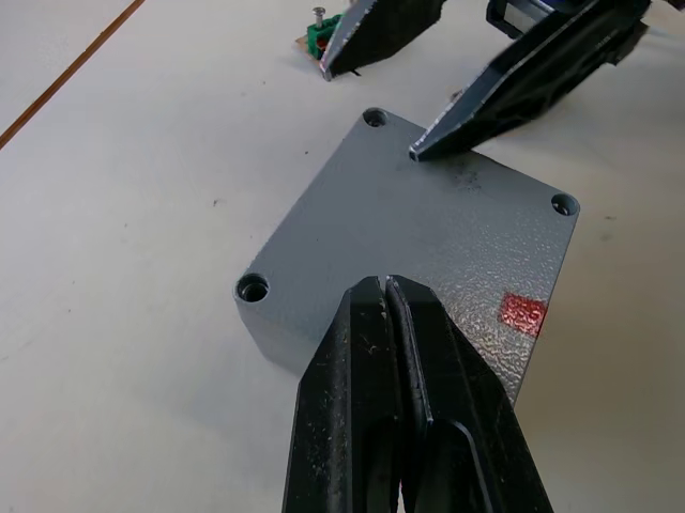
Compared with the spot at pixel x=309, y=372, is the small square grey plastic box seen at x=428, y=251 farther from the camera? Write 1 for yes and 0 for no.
1
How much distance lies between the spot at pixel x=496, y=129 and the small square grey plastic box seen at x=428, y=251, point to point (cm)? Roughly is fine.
5 cm
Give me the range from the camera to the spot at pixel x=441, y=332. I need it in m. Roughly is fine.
0.07 m
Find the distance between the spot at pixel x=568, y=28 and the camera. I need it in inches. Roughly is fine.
4 in
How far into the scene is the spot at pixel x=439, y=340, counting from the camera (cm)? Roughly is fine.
7 cm
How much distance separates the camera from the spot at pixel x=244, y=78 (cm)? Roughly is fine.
22 cm
